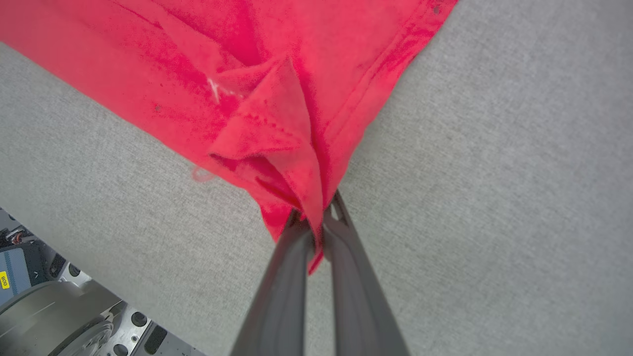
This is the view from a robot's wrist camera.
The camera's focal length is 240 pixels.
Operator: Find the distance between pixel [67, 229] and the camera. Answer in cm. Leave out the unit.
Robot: 17.3
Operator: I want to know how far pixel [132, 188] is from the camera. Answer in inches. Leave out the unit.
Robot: 6.4
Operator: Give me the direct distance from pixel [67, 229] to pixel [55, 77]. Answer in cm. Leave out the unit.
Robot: 11.0
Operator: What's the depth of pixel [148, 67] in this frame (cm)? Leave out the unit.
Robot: 15.1
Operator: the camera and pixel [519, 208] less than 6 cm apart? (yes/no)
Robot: No.
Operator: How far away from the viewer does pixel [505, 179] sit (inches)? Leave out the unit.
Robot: 5.8
